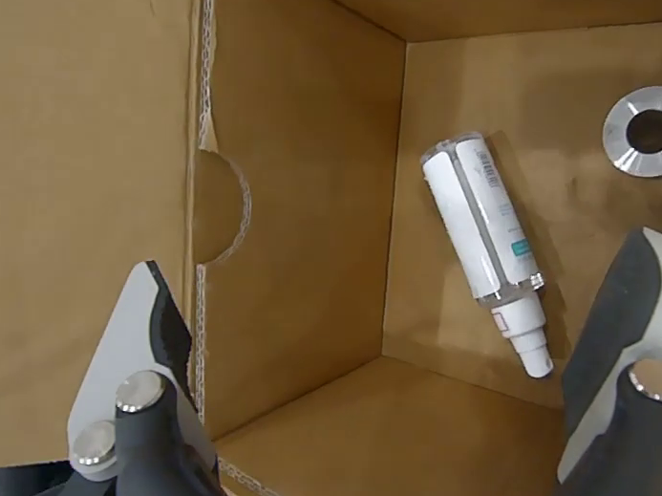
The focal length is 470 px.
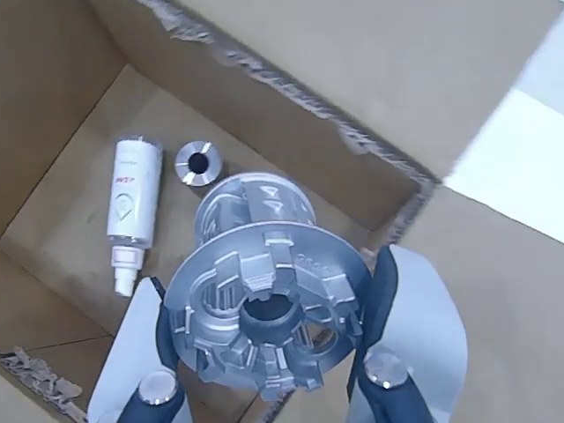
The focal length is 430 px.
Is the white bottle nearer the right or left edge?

Left

